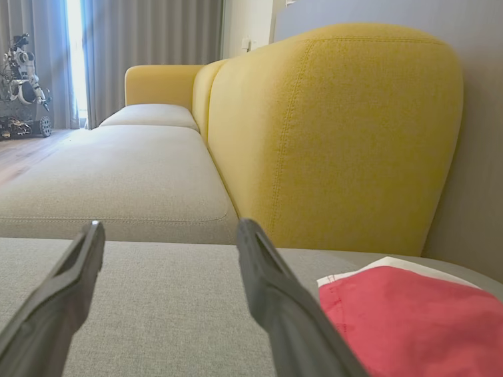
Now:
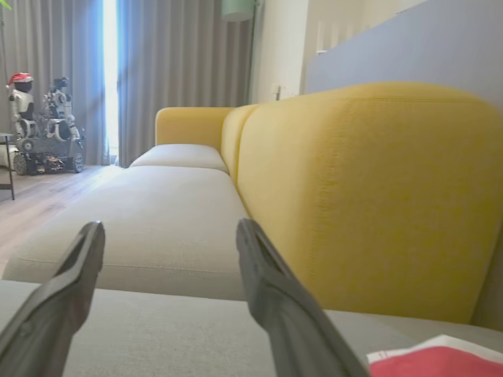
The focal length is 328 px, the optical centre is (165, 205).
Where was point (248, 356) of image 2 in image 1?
[206, 287]
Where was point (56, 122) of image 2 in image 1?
[19, 84]
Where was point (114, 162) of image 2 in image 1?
[84, 126]
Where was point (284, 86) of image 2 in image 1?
[254, 40]
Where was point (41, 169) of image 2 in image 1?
[6, 134]
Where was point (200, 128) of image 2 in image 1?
[170, 87]
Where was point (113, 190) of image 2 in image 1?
[80, 149]
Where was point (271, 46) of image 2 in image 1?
out of view
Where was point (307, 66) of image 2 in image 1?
[276, 18]
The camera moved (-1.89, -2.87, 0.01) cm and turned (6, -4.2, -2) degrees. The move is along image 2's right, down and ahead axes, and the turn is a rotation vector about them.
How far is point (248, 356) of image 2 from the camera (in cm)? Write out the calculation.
Match in image 1: (206, 287)
Lens distortion: small
Corrected for the turn = (206, 287) rotated by (-6, 4.2, 2) degrees = (229, 328)
Parallax in y = 328 - 356 = -28 px
Pixels from centre = 328 - 205 = 123 px
Depth = (focal length · move down - pixels from centre · move ahead) / parallax = (328 · (-2.87) - 123 · 0.01) / (-28) = (-941.36 - 1.23) / (-28) = -942.59 / (-28) = 33.7 cm
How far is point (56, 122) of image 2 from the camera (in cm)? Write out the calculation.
Match in image 1: (19, 84)
Lens distortion: small
Corrected for the turn = (19, 84) rotated by (-6, 4.2, 2) degrees = (55, 120)
Parallax in y = 120 - 122 = -2 px, too small to triangulate
Depth by eye ≈ 342.4 cm
